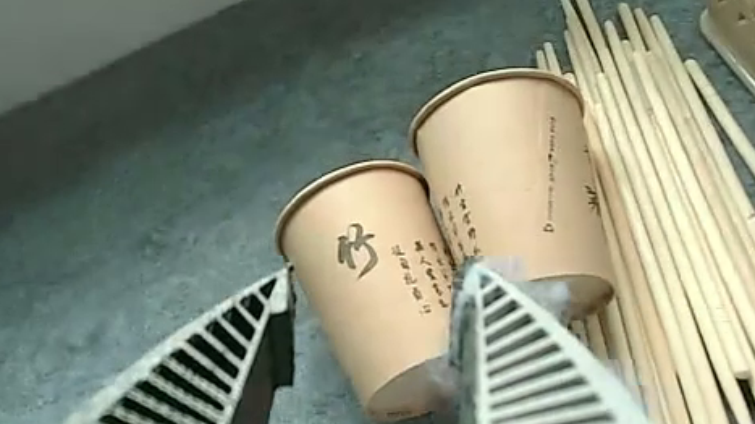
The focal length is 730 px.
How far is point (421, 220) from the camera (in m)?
0.278
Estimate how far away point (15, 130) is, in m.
0.511
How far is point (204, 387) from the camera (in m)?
0.104
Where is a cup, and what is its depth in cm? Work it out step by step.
Position in the image: (359, 238)
Edge pixels: (322, 322), (448, 254)
Span in the image = sqrt((448 - 322)^2 + (322 - 254)^2) = 143 px
Physical span: about 5.3 cm
Depth = focal length * physical span / span in the image = 730 * 5.3 / 143 = 27.1 cm
